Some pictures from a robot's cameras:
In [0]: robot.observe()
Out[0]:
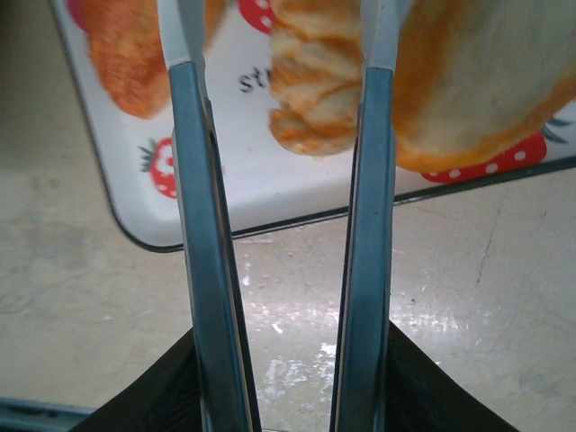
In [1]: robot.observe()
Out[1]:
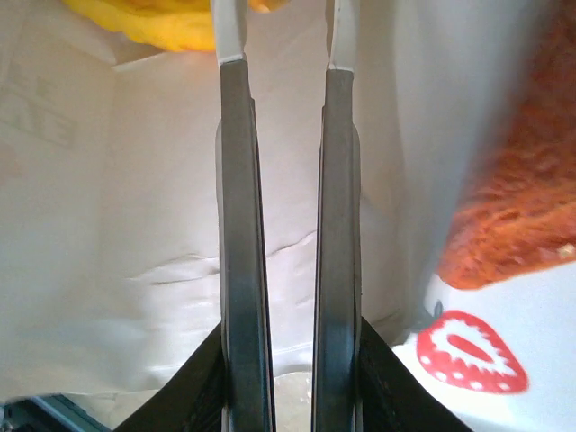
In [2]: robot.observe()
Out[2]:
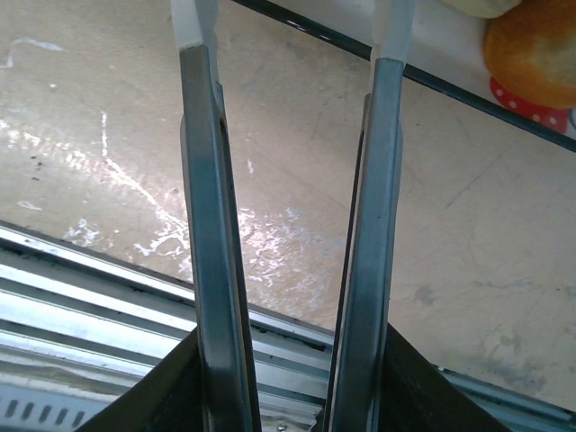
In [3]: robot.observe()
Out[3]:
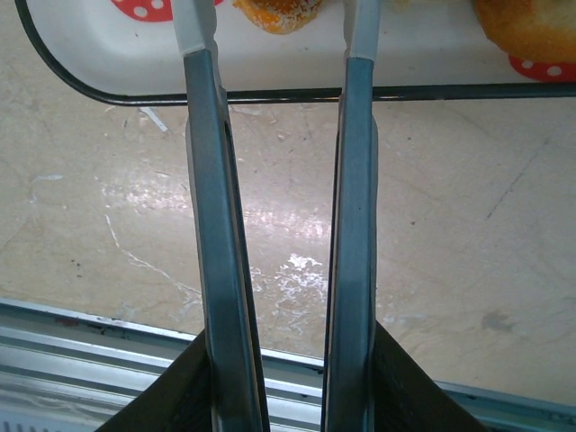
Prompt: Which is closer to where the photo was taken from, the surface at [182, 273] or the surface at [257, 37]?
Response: surface at [257, 37]

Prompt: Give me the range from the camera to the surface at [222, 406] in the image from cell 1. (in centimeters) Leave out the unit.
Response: 8.0

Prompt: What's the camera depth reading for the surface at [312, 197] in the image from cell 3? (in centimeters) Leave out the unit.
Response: 20.4

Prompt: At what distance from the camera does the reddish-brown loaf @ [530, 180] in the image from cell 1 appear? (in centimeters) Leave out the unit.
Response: 14.5

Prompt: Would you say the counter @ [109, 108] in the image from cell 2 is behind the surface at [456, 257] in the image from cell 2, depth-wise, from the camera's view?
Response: Nope.

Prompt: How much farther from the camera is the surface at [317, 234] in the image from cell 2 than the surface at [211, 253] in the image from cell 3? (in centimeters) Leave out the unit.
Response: 15.9

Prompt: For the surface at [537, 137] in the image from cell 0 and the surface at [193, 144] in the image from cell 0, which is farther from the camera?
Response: surface at [537, 137] in the image from cell 0

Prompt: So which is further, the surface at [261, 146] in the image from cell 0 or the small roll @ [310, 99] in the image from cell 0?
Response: surface at [261, 146] in the image from cell 0

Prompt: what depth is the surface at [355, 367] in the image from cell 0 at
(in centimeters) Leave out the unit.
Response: 7.8

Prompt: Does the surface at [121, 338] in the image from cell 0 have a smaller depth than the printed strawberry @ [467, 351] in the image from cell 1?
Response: Nope.

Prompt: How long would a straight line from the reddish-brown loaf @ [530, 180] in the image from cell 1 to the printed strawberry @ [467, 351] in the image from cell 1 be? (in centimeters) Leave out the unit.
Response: 11.0

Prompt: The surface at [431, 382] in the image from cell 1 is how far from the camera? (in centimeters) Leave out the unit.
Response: 21.2

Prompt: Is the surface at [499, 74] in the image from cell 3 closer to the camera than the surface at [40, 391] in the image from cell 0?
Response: Yep.

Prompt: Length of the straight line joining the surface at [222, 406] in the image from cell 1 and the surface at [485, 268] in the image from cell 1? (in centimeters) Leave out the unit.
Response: 14.6

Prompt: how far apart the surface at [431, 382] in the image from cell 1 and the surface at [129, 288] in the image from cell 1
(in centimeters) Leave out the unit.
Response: 23.4

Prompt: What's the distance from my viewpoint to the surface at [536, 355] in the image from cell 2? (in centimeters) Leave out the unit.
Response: 35.4

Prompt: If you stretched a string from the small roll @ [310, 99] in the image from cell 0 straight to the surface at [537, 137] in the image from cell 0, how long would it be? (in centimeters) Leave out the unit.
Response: 13.7

